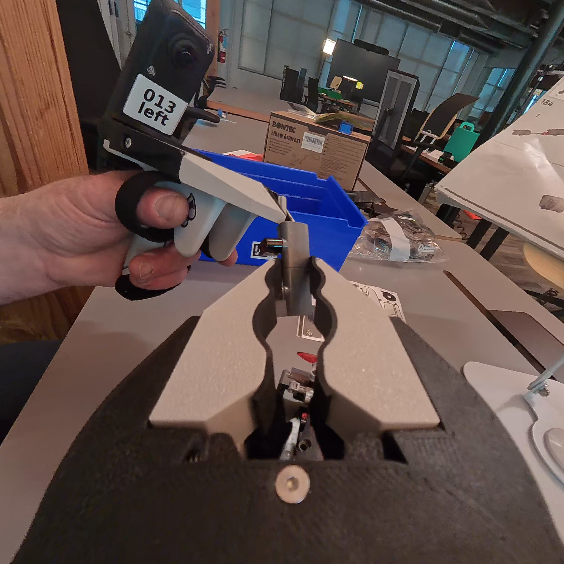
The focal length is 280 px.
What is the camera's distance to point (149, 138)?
6.31 inches

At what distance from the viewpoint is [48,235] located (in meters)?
0.197

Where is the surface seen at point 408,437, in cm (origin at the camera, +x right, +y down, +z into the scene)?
(2.7, 3.3, 5.9)

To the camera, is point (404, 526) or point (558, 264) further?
point (558, 264)

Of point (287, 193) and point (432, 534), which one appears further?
point (287, 193)

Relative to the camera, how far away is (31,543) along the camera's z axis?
4.7 centimetres

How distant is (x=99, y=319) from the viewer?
0.310 meters

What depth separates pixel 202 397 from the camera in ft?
0.225

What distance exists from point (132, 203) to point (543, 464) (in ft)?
1.386

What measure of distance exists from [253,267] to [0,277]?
0.282m

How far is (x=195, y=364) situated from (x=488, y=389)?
387 mm

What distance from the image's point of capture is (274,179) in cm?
55.6

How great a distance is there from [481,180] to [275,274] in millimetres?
334

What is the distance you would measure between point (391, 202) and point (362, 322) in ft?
2.834

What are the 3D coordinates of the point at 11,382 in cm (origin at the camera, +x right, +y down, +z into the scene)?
(-28.7, 10.6, 31.5)

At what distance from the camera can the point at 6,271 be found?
8.21 inches

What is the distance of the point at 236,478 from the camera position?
0.050m

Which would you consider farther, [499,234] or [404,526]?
[499,234]

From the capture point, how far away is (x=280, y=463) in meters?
0.052

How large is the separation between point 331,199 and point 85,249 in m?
0.433

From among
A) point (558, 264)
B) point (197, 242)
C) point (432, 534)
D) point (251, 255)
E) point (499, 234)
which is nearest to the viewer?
point (432, 534)

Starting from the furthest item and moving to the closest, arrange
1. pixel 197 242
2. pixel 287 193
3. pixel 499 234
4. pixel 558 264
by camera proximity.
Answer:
pixel 499 234 > pixel 287 193 > pixel 558 264 > pixel 197 242

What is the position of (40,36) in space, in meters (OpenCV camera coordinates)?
(-0.333, -0.340, 0.419)
